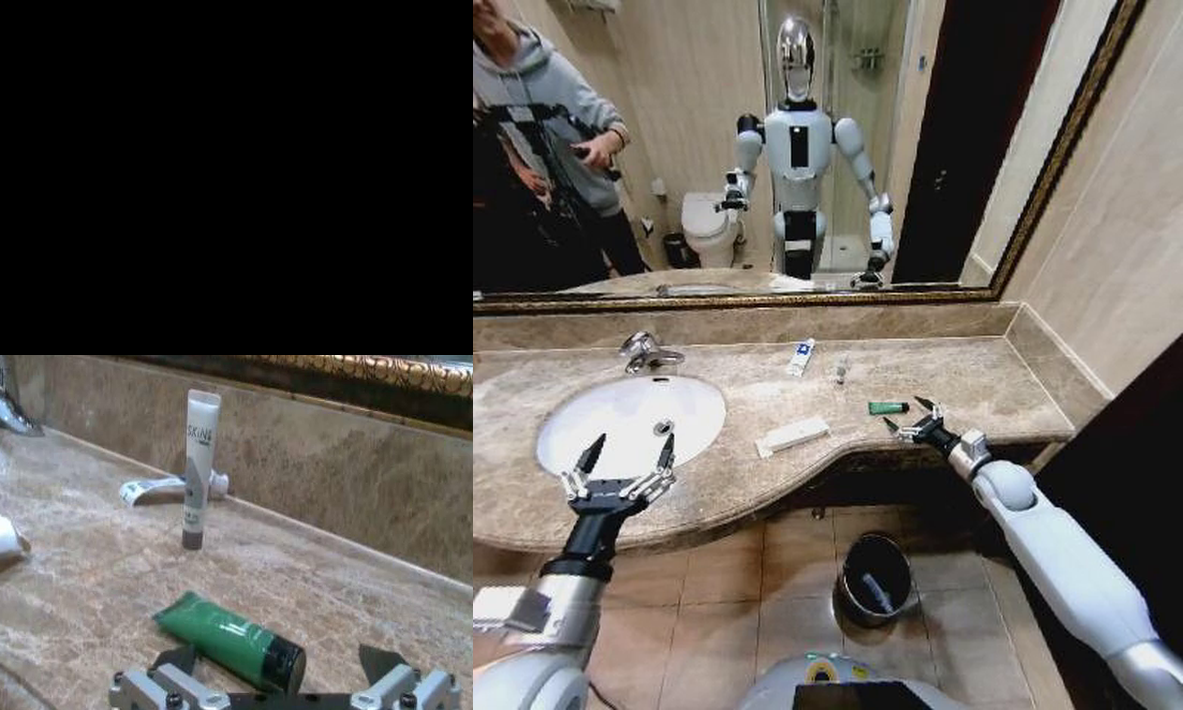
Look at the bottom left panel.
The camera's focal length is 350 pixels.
Tip to tip, the green tube at pixel 224,640 measures about 3.9 inches.
In this photo, of the green tube at pixel 224,640 and the white-blue tube at pixel 170,487, the more distant one is the white-blue tube.
The white-blue tube at pixel 170,487 and the green tube at pixel 224,640 sit about 11.4 inches from each other.
The camera is separated from the small upright vial at pixel 198,464 by 13.2 inches.
